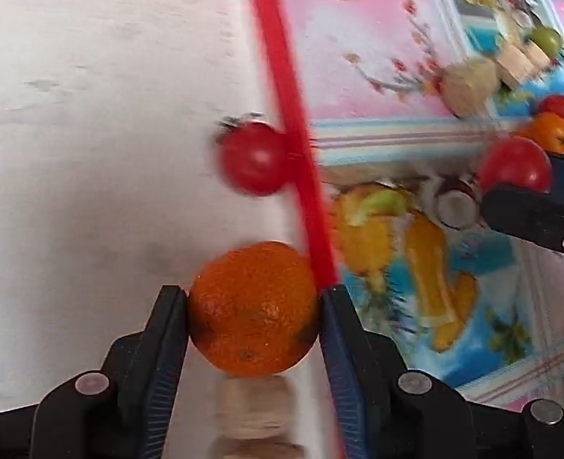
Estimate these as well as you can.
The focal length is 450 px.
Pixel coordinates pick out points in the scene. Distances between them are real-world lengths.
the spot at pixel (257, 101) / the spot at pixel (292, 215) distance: 6 cm.
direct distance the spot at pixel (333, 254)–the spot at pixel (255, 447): 8 cm.
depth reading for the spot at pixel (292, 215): 20 cm.
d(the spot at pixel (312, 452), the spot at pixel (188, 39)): 20 cm.
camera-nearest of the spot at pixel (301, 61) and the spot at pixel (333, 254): The spot at pixel (333, 254).
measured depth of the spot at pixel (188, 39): 20 cm.
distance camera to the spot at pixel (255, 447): 16 cm.
